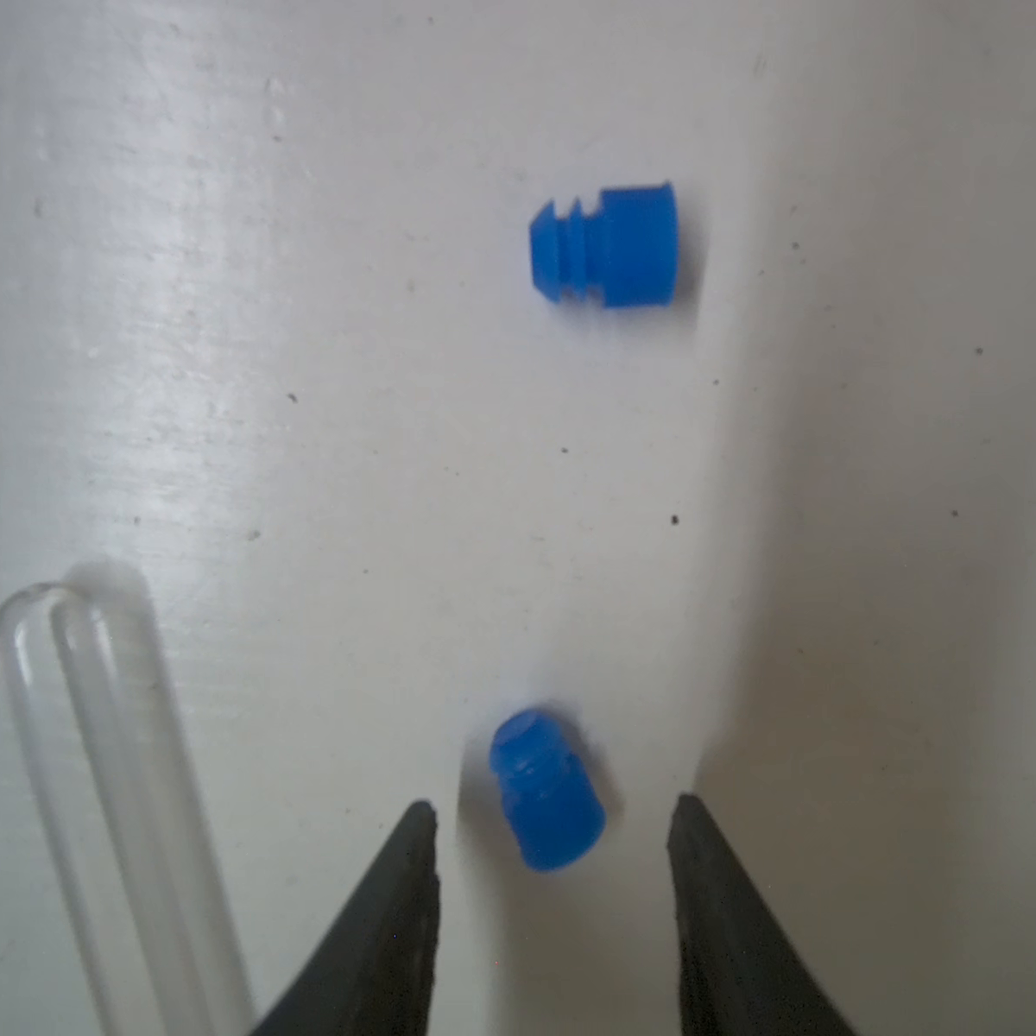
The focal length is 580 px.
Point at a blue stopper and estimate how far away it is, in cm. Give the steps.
Location: (546, 795)
Edge pixels: (501, 806), (587, 771)
Apparent size = sqrt((587 - 501)^2 + (806 - 771)^2) = 93 px
Real size ≈ 1.6 cm
Distance from the camera = focal length * real size / apparent size = 580 * 1.6 / 93 = 10.0 cm
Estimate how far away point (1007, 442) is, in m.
0.112
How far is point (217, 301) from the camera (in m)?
0.091
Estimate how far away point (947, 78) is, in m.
0.098
